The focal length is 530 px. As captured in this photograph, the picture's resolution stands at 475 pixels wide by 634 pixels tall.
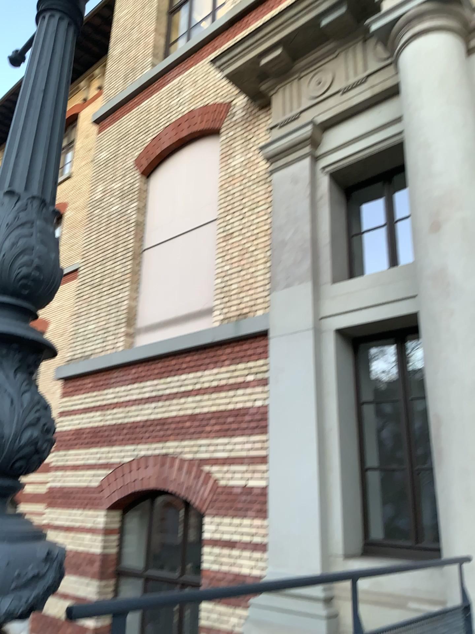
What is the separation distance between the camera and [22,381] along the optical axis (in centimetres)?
105

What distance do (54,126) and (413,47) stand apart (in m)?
3.84

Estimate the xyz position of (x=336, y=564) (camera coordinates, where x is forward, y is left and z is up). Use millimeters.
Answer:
(4270, -810, -2060)

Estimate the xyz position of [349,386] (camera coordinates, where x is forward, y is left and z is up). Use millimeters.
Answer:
(4910, -1047, -708)

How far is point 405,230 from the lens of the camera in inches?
190

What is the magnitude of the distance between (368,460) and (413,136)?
9.07 ft

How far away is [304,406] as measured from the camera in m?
4.85

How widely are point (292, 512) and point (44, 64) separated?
412 centimetres

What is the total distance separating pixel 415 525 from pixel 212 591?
11.5 feet

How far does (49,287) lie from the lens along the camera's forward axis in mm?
1217

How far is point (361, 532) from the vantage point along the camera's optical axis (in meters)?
4.55

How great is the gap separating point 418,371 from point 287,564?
79.2 inches

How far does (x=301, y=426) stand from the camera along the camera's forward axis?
479 centimetres

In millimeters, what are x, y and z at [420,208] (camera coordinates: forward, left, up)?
(3756, -1312, 728)

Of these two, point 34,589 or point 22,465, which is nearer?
point 34,589

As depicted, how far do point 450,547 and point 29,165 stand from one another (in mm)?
2985

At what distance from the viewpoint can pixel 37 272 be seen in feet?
3.80

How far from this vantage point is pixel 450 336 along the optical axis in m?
3.30

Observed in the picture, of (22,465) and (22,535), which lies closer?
(22,535)

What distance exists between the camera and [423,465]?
442 centimetres
